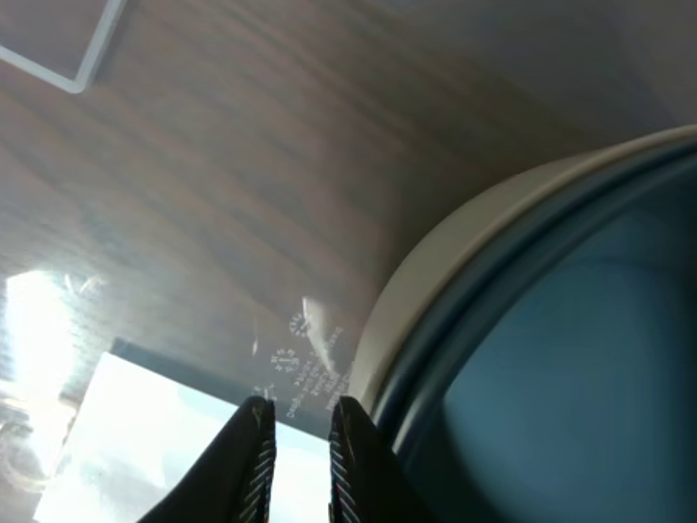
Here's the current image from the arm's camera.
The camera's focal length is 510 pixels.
1. hey which is further back, the spot at x=105, y=204 or the spot at x=685, y=101
Tell me briefly.
The spot at x=685, y=101 is further.
2. The spot at x=535, y=95 vs the spot at x=8, y=97, which is nearer the lens? Tell me briefly.
The spot at x=8, y=97, I think.
3. Give me the range from the camera to the spot at x=355, y=478. (Unit: cm) Tell me briefly.
It's about 6.6 cm away.
4. Estimate the distance from the camera to the spot at x=399, y=178. (Unit: cm) Tell me briefly.
The spot at x=399, y=178 sits about 17.9 cm away.
5. How much distance separates the camera from the spot at x=532, y=7? (Unit: cm) Tell me briefly.
The camera is 17.4 cm from the spot at x=532, y=7.
